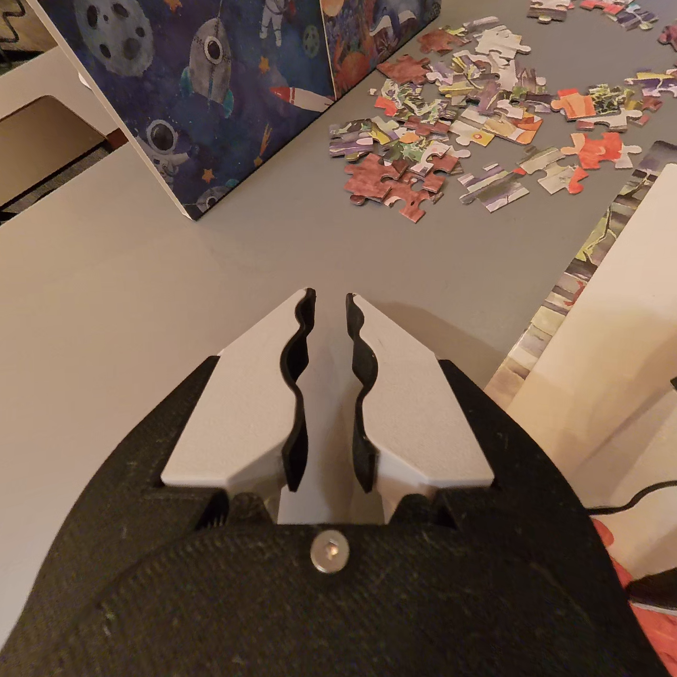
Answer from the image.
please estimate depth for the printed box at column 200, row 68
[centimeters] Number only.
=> 17
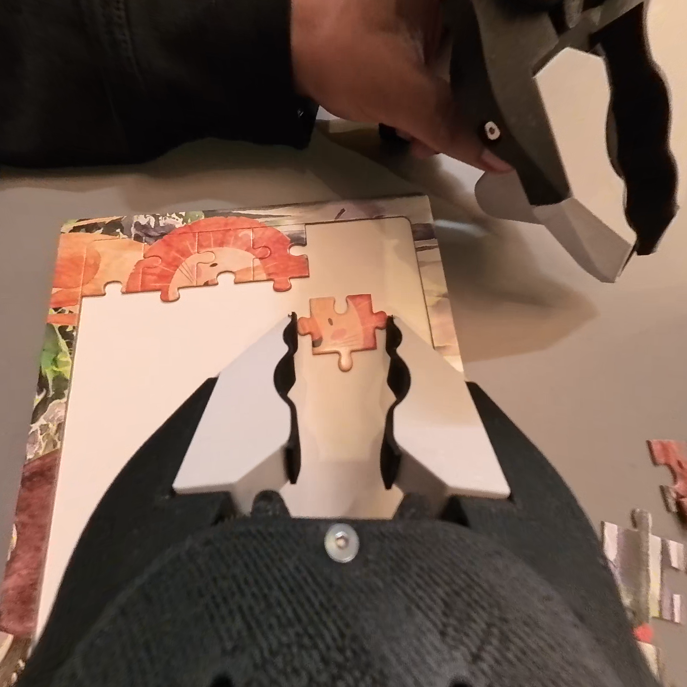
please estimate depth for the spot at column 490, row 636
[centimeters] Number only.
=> 4
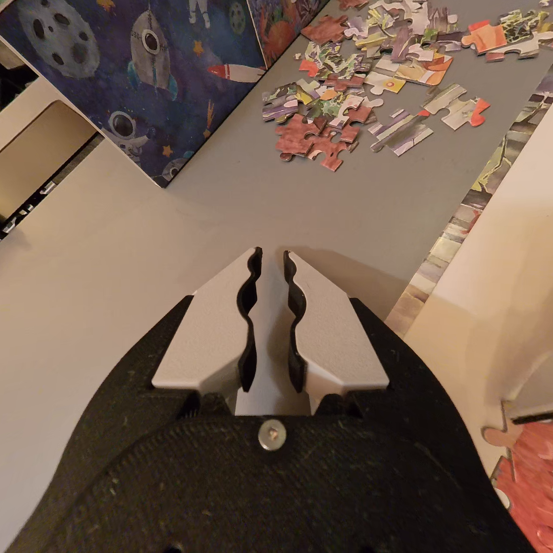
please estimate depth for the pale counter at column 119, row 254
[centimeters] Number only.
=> 19
